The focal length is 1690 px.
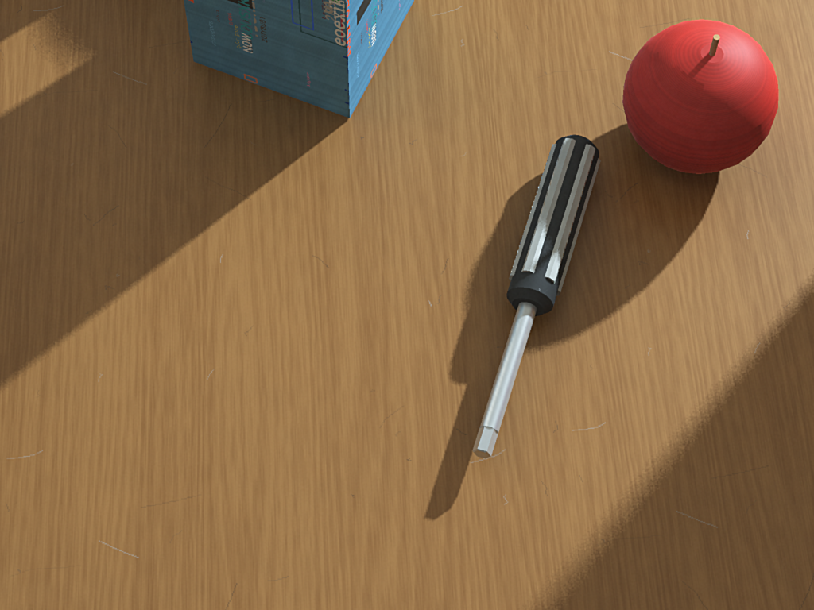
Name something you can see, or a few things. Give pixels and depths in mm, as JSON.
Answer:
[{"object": "screwdriver", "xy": [541, 263], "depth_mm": 646}]

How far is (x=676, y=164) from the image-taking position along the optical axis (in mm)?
667

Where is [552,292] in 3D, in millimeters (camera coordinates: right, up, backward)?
(56, 5, -645)

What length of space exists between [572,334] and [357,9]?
151mm

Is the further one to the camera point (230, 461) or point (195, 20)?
point (195, 20)

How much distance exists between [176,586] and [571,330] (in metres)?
0.179

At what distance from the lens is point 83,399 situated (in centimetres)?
63.7

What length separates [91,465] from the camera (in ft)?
2.048

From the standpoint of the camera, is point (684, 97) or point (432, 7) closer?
point (684, 97)

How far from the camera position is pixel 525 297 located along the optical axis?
64.2 centimetres

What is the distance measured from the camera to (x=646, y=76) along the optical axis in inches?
25.84

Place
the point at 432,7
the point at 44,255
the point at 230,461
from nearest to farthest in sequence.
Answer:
the point at 230,461 < the point at 44,255 < the point at 432,7

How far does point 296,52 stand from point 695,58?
15.7 cm

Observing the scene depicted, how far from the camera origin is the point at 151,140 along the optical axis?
695 mm

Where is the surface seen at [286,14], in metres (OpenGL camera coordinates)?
(-0.047, 0.113, -0.658)

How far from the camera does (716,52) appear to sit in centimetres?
65.0

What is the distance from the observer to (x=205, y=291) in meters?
0.661

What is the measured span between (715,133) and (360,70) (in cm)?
14.6
